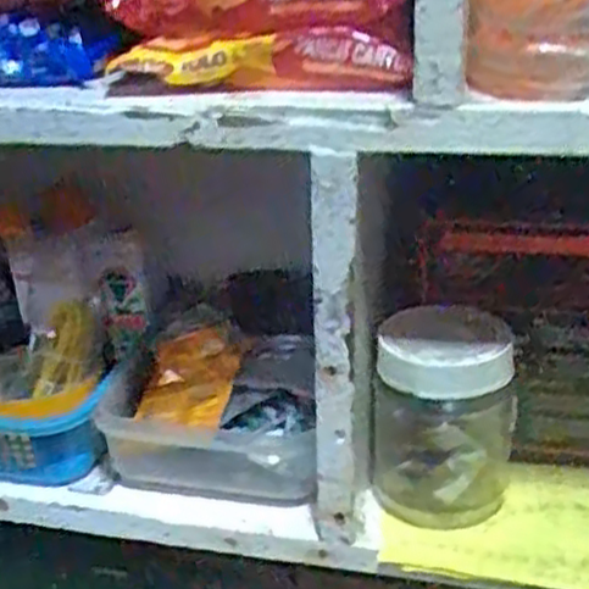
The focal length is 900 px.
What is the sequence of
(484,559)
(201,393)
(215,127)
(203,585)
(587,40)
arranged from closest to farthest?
1. (587,40)
2. (215,127)
3. (484,559)
4. (201,393)
5. (203,585)

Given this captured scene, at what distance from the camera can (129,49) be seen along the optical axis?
416 mm

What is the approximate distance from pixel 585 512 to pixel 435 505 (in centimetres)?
8.3

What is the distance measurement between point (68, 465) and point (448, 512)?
0.22 metres

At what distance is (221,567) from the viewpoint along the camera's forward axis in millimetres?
839

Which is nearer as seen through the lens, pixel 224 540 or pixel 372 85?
pixel 372 85

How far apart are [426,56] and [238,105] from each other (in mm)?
89

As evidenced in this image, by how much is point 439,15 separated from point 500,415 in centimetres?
20.7

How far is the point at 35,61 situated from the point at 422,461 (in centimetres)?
28.6

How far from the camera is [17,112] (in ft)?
1.41

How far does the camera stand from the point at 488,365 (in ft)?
1.48

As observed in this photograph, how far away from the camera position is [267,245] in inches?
25.84

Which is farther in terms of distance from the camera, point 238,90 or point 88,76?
point 88,76

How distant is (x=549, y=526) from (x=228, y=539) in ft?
0.58

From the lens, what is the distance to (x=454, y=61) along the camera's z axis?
36.7 centimetres

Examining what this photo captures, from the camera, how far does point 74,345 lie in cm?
58.5

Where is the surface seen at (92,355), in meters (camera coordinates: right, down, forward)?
(-0.136, 0.041, 0.599)

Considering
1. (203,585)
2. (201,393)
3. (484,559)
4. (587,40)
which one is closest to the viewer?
(587,40)

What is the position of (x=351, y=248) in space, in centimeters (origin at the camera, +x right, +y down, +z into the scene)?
(2.6, -2.1, 41.1)

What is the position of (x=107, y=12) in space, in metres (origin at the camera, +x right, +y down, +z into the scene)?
(-0.086, -0.129, 0.417)

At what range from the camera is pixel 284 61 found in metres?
0.41

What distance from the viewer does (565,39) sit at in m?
0.36
